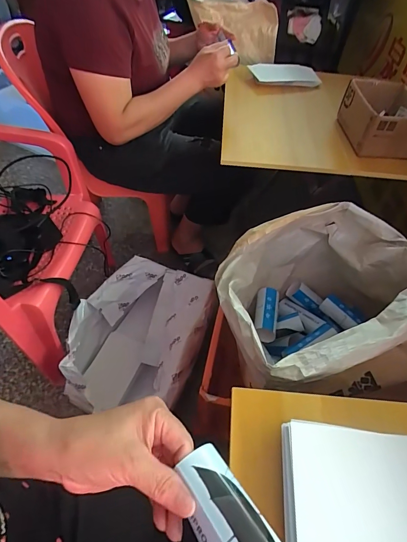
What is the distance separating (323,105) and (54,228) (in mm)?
885

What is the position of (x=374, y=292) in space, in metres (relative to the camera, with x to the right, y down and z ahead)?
(0.360, 0.044, 0.683)

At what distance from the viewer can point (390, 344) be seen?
479 millimetres

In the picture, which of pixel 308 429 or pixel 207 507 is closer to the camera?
pixel 207 507

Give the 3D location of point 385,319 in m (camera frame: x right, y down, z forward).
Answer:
(0.300, 0.079, 0.535)

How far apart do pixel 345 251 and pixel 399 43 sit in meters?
0.99

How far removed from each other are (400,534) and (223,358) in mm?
740

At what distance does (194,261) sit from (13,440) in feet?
3.29

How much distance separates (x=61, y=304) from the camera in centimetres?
112.2

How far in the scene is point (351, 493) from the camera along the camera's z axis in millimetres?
335

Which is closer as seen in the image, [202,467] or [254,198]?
[202,467]

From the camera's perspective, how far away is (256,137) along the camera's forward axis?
38.81 inches

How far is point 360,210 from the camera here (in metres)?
0.62

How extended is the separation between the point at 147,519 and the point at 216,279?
0.38 m

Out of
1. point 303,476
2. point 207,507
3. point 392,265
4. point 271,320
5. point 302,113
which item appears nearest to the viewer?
point 207,507

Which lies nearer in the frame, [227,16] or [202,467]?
[202,467]

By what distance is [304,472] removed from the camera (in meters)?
0.34

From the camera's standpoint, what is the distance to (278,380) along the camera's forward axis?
1.576ft

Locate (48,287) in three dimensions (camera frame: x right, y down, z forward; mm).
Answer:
(-357, 35, 788)

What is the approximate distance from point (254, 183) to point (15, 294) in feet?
2.28

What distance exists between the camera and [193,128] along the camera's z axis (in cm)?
113.1

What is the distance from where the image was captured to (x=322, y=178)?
3.135 ft

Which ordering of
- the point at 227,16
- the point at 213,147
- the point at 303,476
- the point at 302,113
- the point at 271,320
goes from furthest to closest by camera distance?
the point at 227,16 > the point at 302,113 > the point at 213,147 > the point at 271,320 > the point at 303,476
